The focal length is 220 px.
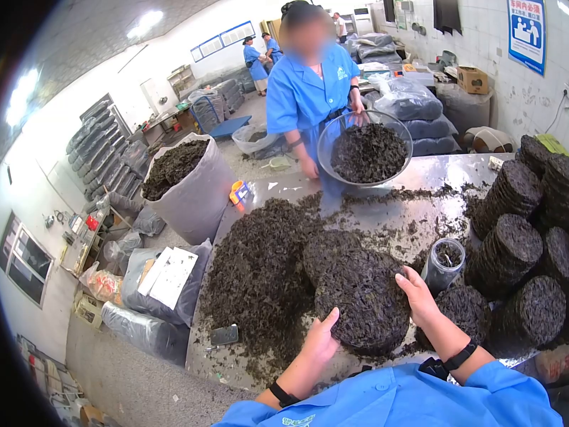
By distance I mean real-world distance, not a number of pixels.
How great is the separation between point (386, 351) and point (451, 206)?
73.7cm

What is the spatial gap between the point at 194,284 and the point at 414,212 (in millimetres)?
1113

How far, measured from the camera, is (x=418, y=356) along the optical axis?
49.8 centimetres

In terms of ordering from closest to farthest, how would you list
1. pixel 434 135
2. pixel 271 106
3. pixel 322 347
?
1. pixel 322 347
2. pixel 271 106
3. pixel 434 135

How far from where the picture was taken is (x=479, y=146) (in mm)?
1107

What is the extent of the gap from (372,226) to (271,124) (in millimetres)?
660

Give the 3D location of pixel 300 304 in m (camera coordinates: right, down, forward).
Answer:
(0.052, 0.339, 0.764)

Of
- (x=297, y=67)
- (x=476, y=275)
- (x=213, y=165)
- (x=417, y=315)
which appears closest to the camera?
(x=417, y=315)

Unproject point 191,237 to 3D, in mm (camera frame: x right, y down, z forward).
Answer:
(-669, 163, 1450)

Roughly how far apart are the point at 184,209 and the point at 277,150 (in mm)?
1722

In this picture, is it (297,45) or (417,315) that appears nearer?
(417,315)

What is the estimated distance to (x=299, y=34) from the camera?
68.7cm

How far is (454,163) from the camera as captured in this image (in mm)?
934

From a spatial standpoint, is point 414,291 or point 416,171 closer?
point 414,291

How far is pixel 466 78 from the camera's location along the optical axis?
1.14 metres

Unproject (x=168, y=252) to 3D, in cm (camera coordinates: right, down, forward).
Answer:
(-64.5, 20.9, 106.6)

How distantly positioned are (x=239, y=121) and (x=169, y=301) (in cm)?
351.8

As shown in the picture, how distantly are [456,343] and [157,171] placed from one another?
4.998 feet

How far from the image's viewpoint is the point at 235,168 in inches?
112.89

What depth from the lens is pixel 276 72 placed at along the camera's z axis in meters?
0.85

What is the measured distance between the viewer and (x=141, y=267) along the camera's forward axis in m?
1.13

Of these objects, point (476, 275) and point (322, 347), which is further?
point (476, 275)

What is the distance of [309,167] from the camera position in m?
1.15
